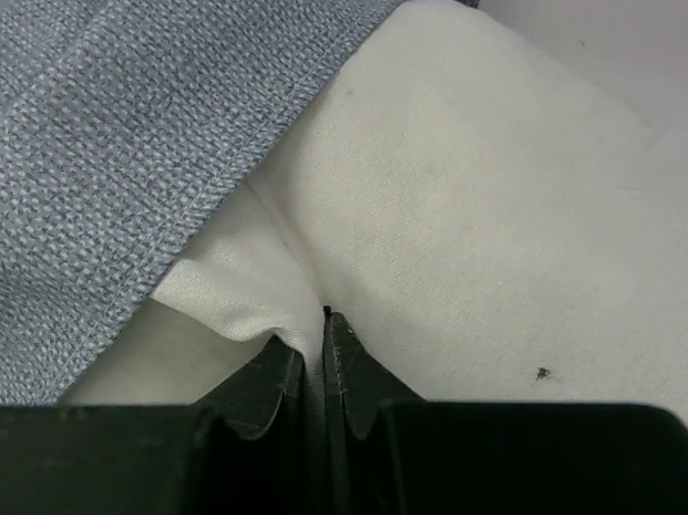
1. Estimate the distance from the camera to the point at (187, 103).
[A] 0.136 metres
[B] 0.285 metres
A
2. dist the point at (205, 203) to the point at (674, 271)?
[A] 0.060 metres
[B] 0.144 metres
[C] 0.093 metres
[D] 0.222 metres
B
3. whats closer to the camera the point at (674, 271) or the point at (205, 203)
[A] the point at (205, 203)
[B] the point at (674, 271)
A
4. How far is the point at (214, 75) from the point at (187, 103), in m?
0.012 metres
5. What is the depth value of the point at (219, 398)?
[A] 0.156 metres
[B] 0.043 metres
[C] 0.082 metres
[D] 0.022 metres
C
6. Find the distance between the point at (219, 398) and the point at (527, 387).
[A] 0.099 metres
[B] 0.056 metres
[C] 0.175 metres
A
